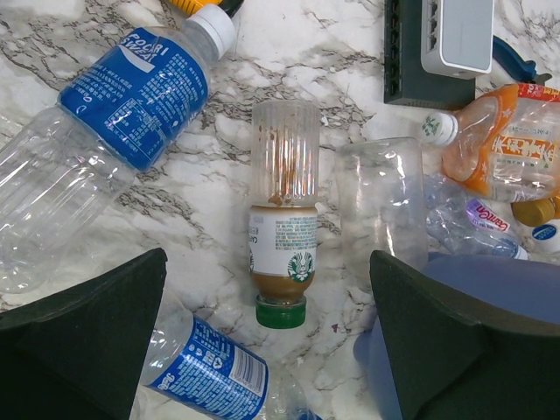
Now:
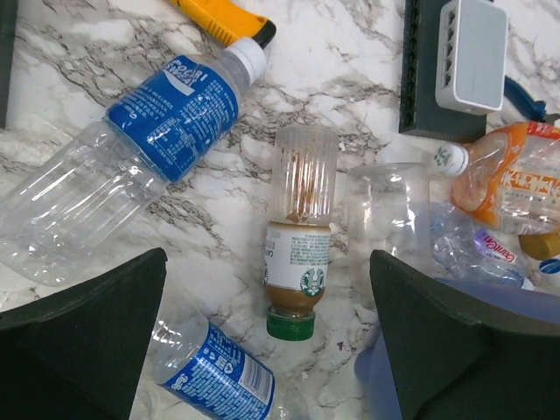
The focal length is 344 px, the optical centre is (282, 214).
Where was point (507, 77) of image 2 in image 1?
[495, 37]
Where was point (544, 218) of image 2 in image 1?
[537, 183]
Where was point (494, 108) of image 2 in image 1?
[483, 70]
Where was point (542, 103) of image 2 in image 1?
[532, 63]
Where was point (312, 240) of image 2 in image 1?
[298, 222]
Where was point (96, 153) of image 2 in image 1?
[53, 143]
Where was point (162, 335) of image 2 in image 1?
hidden
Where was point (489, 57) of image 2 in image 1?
[476, 15]
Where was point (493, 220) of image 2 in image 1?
[485, 188]
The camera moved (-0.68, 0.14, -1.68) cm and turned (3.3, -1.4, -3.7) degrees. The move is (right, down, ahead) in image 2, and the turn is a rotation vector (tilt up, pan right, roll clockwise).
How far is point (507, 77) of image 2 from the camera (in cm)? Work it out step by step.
Match in image 1: (495, 37)
Lens distortion: small
Corrected for the turn = (495, 37) rotated by (-3.3, 1.4, 3.7) degrees = (511, 73)
Shift in x = 511 - 507 = 4 px, too small to triangulate
Estimated depth ≈ 39.8 cm
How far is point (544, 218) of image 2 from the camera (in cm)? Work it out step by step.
Match in image 1: (537, 183)
Lens distortion: small
Corrected for the turn = (537, 183) rotated by (-3.3, 1.4, 3.7) degrees = (551, 220)
Shift in x = 551 - 544 = 7 px, too small to triangulate
Estimated depth ≈ 37.1 cm
